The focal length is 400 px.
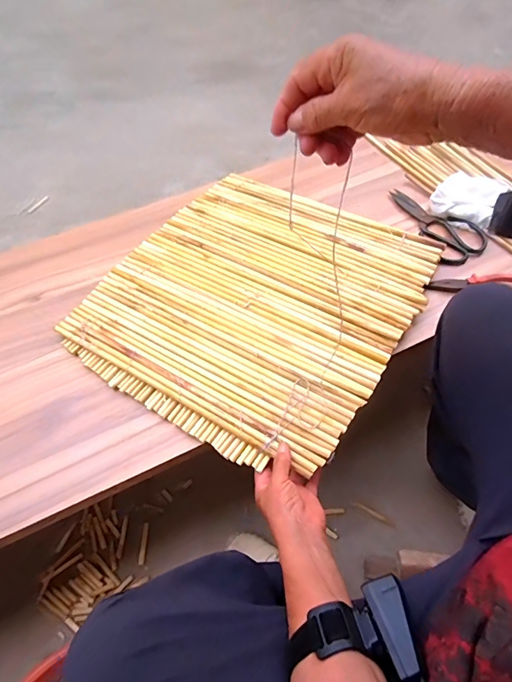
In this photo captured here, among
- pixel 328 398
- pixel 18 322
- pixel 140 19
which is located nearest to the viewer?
pixel 328 398

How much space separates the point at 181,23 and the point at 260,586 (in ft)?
7.039

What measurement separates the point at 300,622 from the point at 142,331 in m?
0.419

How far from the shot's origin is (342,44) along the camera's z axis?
255mm

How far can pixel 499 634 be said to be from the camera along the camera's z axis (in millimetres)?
279

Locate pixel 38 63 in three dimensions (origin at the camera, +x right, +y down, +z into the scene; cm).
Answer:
(-82.9, -106.4, 157.1)

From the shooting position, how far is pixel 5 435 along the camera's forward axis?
55.3cm

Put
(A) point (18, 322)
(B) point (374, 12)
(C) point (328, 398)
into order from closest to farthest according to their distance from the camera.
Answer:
(C) point (328, 398), (A) point (18, 322), (B) point (374, 12)

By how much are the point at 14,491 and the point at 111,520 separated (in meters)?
0.264

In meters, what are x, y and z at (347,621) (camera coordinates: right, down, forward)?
(0.073, 0.225, 0.321)

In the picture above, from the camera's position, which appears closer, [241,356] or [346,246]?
[241,356]

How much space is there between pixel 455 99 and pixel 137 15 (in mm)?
2022

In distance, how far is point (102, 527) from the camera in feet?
2.392

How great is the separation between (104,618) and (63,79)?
178.6 centimetres

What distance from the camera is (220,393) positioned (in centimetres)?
54.1

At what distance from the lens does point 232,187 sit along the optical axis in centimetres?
76.2

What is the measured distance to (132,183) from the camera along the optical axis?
1.218 meters

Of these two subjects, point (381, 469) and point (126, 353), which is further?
point (381, 469)

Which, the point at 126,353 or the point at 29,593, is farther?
the point at 29,593

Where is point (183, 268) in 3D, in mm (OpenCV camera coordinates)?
(-117, -118, 664)

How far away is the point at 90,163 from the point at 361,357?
1.093 meters

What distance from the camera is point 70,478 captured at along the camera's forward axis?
0.523 m

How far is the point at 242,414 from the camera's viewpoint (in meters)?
0.521
